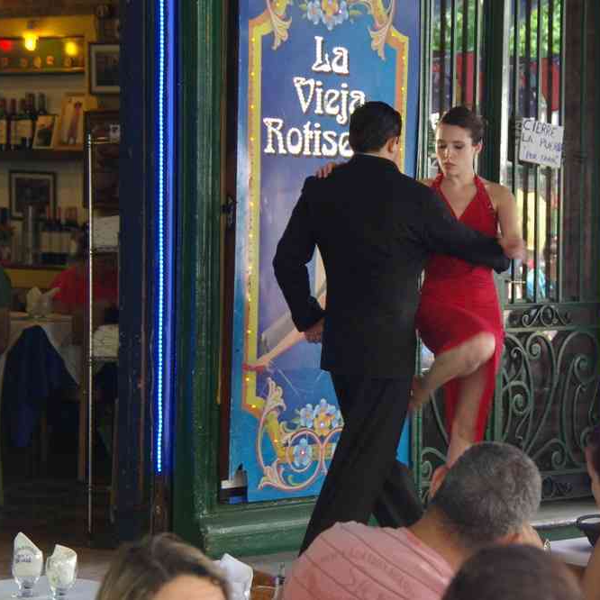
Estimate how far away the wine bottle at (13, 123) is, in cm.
1325.0
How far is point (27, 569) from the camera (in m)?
5.86
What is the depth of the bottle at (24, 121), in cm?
1350.0
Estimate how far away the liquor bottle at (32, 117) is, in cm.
1320.0
